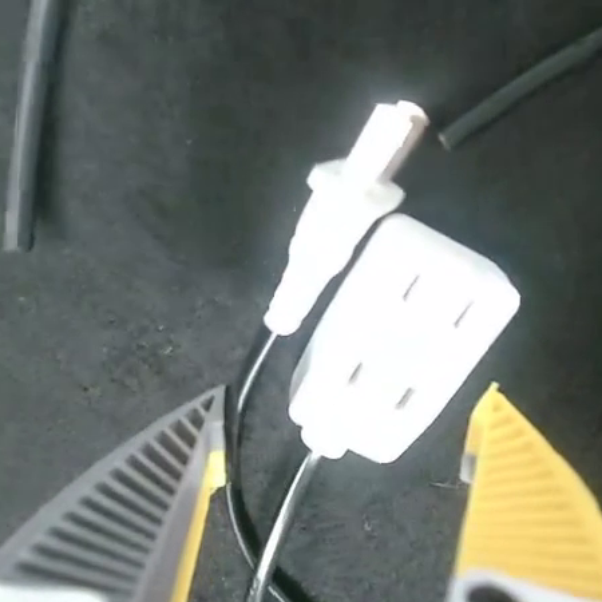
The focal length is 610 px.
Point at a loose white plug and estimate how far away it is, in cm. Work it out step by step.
Position in the image: (335, 233)
Edges: (282, 276), (419, 108)
Span in the image = √((419 − 282)² + (276 − 108)²) = 217 px
Real span ≈ 4.3 cm
Distance = focal length × real span / span in the image = 610 × 4.3 / 217 = 12.1 cm
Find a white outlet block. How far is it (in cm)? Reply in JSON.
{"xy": [400, 337], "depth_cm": 11.9}
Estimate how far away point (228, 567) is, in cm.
17.2
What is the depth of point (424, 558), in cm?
16.9
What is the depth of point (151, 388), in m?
0.15
